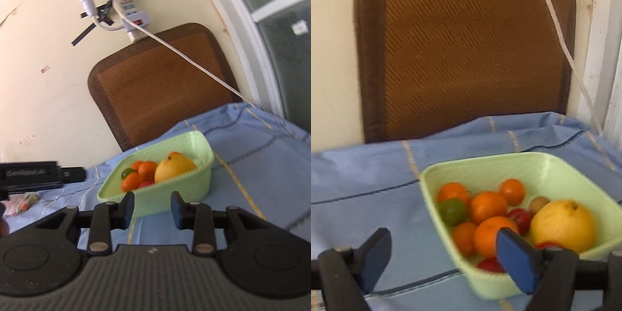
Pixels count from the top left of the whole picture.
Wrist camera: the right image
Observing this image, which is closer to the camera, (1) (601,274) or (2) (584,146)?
(1) (601,274)

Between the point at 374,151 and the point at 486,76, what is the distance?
20.5cm

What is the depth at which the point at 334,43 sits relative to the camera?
35.3cm

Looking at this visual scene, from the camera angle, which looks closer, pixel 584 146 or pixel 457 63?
pixel 457 63

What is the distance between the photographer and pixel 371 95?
0.393 meters

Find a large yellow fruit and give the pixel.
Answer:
(562,225)

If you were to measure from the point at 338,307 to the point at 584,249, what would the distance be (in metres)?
0.226

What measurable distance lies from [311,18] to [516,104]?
35.0 centimetres

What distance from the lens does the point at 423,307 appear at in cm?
21.9

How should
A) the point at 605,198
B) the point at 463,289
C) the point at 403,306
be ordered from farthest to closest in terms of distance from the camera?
the point at 605,198 > the point at 463,289 > the point at 403,306

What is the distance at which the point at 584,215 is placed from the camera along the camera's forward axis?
249 millimetres

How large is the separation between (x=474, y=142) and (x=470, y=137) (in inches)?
0.44

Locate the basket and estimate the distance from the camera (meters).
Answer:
(609, 210), 0.275 meters

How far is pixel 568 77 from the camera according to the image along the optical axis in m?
0.539

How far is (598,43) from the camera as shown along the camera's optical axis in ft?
1.696

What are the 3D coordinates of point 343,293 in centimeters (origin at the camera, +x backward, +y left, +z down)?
(-6.8, 3.2, 3.6)

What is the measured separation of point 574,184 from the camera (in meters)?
0.324

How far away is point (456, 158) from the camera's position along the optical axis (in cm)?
41.8

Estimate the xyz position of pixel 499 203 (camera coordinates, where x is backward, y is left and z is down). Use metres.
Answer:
(-0.287, -0.032, 0.046)
